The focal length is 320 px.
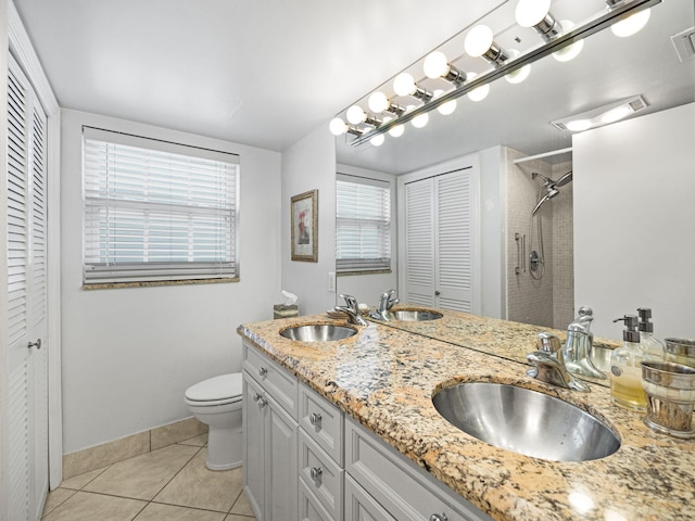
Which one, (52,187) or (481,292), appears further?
(52,187)

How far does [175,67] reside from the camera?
1602mm

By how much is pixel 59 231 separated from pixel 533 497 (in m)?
2.57

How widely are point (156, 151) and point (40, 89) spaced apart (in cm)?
72

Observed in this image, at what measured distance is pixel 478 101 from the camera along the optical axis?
137cm

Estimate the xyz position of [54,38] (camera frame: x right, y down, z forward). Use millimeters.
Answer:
(-1254, -951, 1389)

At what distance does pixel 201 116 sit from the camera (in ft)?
7.10

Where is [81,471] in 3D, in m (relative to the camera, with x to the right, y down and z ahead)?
(-1.67, 1.33, 2.04)

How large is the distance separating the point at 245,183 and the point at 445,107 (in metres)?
1.77

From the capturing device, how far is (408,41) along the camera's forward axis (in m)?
1.42

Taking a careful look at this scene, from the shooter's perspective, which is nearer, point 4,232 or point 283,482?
point 4,232

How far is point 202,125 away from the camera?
2.30 metres

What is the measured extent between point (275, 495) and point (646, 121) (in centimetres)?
184

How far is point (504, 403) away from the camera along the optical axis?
3.16ft

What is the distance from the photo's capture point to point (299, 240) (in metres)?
2.58

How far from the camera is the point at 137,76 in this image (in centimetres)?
168

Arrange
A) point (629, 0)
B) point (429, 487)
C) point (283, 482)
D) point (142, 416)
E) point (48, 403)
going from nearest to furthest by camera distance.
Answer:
1. point (429, 487)
2. point (629, 0)
3. point (283, 482)
4. point (48, 403)
5. point (142, 416)

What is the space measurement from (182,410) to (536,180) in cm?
267

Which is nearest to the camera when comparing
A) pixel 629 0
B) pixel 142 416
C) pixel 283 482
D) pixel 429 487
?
pixel 429 487

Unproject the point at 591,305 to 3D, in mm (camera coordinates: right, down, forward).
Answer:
(755, 140, 1004)

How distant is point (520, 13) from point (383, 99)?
73 centimetres

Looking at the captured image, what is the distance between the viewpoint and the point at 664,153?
870 millimetres

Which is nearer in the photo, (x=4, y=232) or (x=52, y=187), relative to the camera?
(x=4, y=232)
